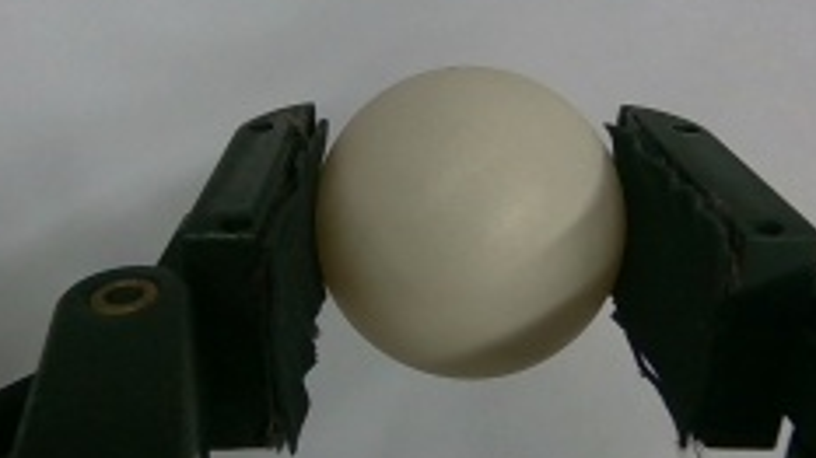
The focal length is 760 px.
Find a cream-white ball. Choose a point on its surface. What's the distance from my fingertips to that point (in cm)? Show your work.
Where the fingertips would meet: at (460, 194), depth: about 11.4 cm
Cream-white ball: at (471, 194), depth: about 7.6 cm
Ahead = object depth - fingertip depth = 7.6 - 11.4 = -3.8 cm
Right of the fingertips: about -0.2 cm
Down from the fingertips: about -0.2 cm
Straight-line distance = sqrt(ahead^2 + right^2 + down^2) = sqrt((-3.8)^2 + (-0.2)^2 + (-0.2)^2) = 3.8 cm
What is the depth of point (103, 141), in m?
0.194
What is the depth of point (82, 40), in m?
0.202
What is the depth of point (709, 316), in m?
0.067
